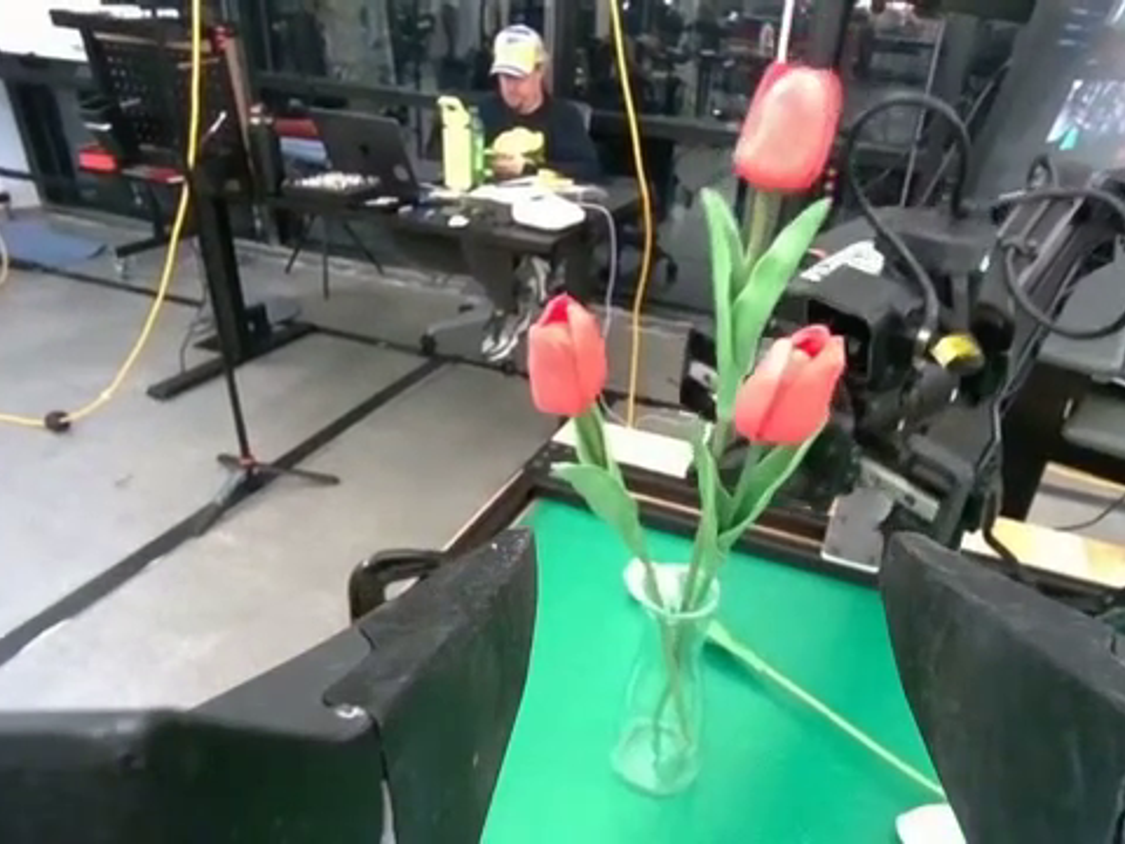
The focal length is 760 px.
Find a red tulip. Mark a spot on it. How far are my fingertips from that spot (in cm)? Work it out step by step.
Where the fingertips would meet: pixel (719, 562), depth: about 11.0 cm
Red tulip: pixel (786, 395), depth: about 26.4 cm
Forward = object depth - fingertip depth = 26.4 - 11.0 = 15.4 cm
Right of the fingertips: about 3.8 cm
Down from the fingertips: about -3.1 cm
Distance = sqrt(forward^2 + right^2 + down^2) = sqrt(15.4^2 + 3.8^2 + (-3.1)^2) = 16.2 cm
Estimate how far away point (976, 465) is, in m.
0.378
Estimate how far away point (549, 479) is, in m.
0.742
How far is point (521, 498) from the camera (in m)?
0.718
